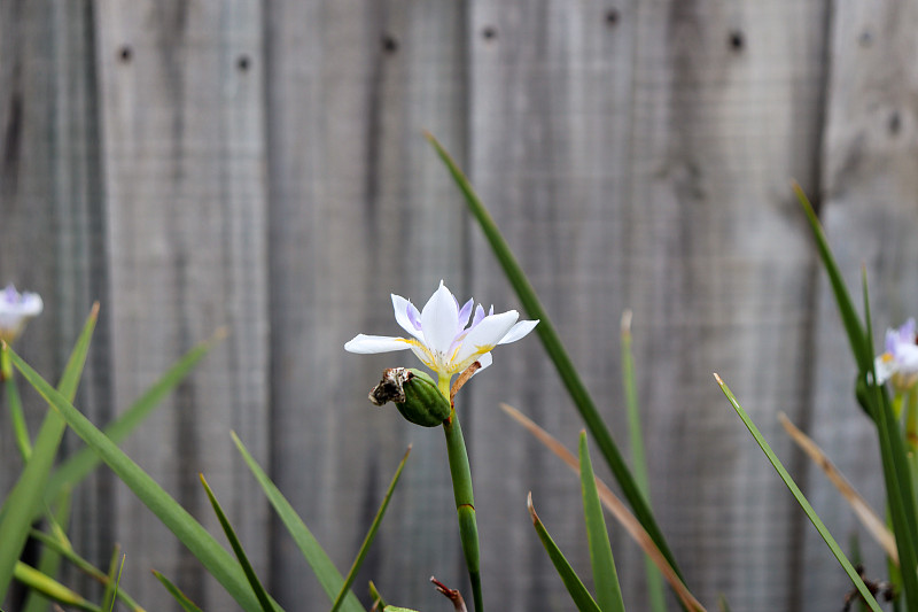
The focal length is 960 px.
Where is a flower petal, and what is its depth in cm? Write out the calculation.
Location: (440, 320)
Edge pixels: (437, 351), (442, 281)
Size in pixels = sqrt((442 - 437)**2 + (351 - 281)**2) = 70 px
Real size ~ 2.4 cm
Distance = focal length * real size / size in pixels = 960 * 2.4 / 70 = 32.9 cm
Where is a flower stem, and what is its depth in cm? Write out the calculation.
Location: (464, 496)
Edge pixels: (443, 377), (480, 611)
Size in pixels = sqrt((480 - 443)**2 + (611 - 377)**2) = 237 px
Real size ~ 7.9 cm
Distance = focal length * real size / size in pixels = 960 * 7.9 / 237 = 32.0 cm
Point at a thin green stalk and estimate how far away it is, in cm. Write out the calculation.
Location: (638, 455)
Edge pixels: (622, 315), (656, 611)
Size in pixels = sqrt((656 - 622)**2 + (611 - 315)**2) = 298 px
Real size ~ 16.2 cm
Distance = focal length * real size / size in pixels = 960 * 16.2 / 298 = 52.2 cm
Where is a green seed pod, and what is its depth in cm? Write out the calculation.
Location: (412, 396)
Edge pixels: (381, 380), (449, 416)
Size in pixels = sqrt((449 - 381)**2 + (416 - 380)**2) = 77 px
Real size ~ 2.4 cm
Distance = focal length * real size / size in pixels = 960 * 2.4 / 77 = 29.9 cm
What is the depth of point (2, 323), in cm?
59.2
